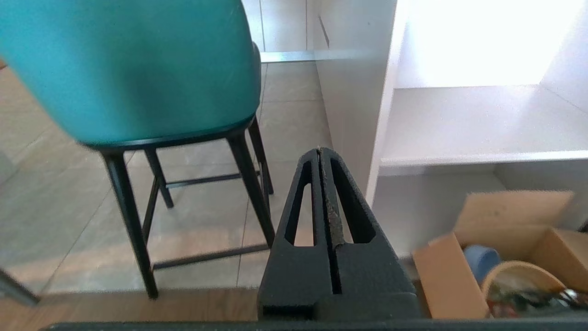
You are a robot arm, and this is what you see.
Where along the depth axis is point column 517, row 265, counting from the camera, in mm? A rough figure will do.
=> 699 millimeters.
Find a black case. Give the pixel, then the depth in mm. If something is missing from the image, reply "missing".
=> missing
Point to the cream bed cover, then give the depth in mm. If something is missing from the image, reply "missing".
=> missing
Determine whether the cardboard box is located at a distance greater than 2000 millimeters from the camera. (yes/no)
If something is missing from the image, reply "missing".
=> No.
